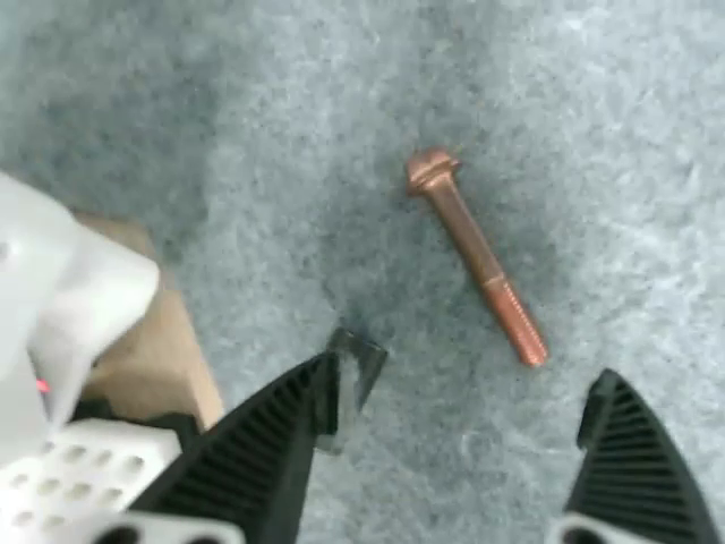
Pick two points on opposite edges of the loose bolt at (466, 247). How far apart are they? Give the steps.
Physical span ~ 7.0 cm
Opposite edges: (421, 152), (522, 362)
Span in the image = sqrt((522 - 421)**2 + (362 - 152)**2) = 233 px
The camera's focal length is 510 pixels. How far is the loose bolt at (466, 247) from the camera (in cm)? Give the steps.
Depth = focal length * physical span / span in the image = 510 * 7.0 / 233 = 15.3 cm
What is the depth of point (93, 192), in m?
0.16
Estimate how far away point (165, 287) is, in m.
0.16
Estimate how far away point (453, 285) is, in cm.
16.0
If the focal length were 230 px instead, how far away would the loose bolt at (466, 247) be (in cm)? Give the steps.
Depth = focal length * physical span / span in the image = 230 * 7.0 / 233 = 6.9 cm
